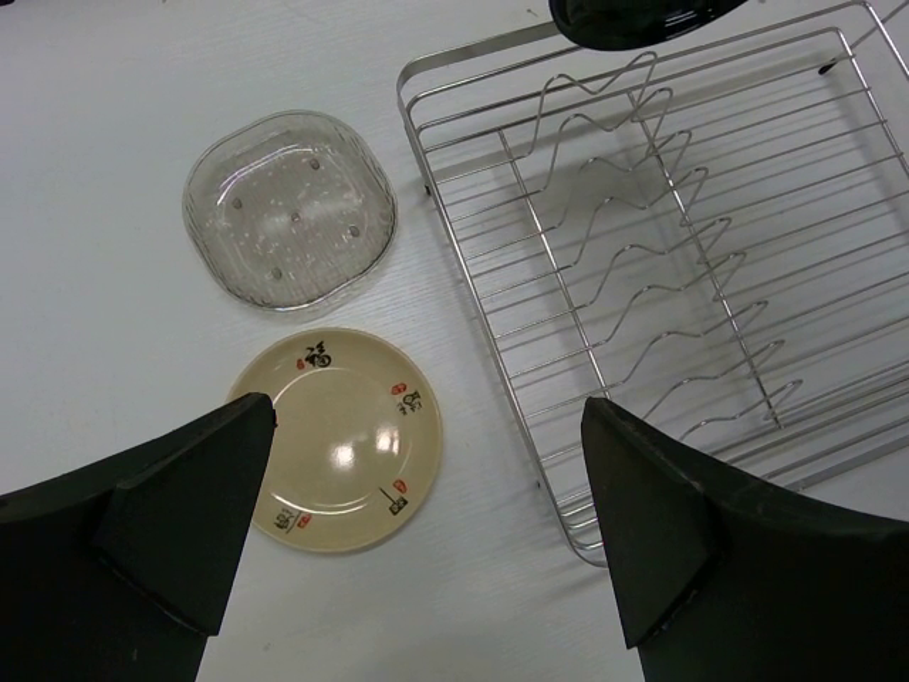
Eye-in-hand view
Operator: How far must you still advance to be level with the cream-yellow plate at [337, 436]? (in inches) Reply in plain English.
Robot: In the pointing direction, the distance still to close between the jaws and the cream-yellow plate at [337, 436] is 4.6in.
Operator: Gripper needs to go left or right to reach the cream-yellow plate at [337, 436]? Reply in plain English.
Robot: With the gripper as reference, the cream-yellow plate at [337, 436] sits to the left.
